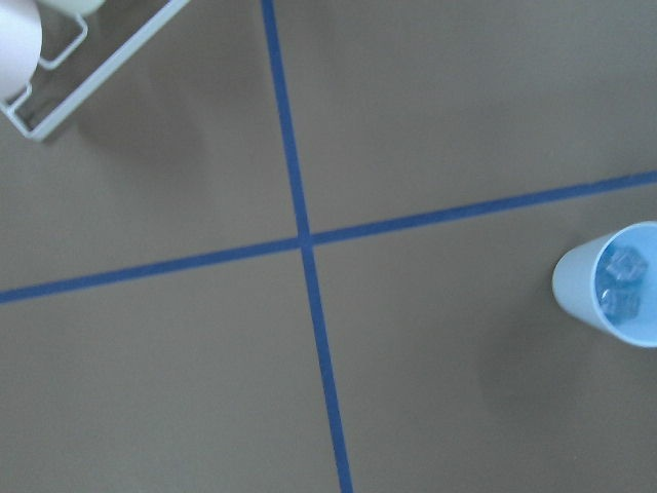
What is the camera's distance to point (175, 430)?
387 mm

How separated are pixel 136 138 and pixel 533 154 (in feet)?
1.06

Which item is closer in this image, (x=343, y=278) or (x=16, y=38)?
(x=16, y=38)

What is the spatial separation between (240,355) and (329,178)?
0.527ft

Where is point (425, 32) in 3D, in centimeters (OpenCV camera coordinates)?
(7.8, -17.6, 38.6)

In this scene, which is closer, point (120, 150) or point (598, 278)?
point (598, 278)

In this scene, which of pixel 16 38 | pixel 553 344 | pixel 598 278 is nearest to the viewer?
pixel 16 38

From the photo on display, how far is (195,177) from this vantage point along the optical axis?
15.31 inches

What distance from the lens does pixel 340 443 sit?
38.4 centimetres

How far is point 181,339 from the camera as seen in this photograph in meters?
0.39

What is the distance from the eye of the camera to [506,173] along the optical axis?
1.259 ft

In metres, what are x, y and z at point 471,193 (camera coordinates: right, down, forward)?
(0.115, -0.045, 0.384)

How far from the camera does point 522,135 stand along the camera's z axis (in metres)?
0.38

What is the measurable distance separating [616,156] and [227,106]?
0.32m

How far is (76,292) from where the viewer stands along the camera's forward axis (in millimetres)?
390

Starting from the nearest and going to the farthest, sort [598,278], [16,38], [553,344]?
[16,38], [598,278], [553,344]

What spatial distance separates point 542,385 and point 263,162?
0.29 m

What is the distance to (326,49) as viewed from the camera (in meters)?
0.39

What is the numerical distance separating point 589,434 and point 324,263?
0.25 metres

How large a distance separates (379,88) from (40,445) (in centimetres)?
40.2

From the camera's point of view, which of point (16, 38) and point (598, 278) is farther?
point (598, 278)

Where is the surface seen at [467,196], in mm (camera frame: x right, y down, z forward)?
(111, -42, 384)

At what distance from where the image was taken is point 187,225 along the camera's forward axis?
38.9cm
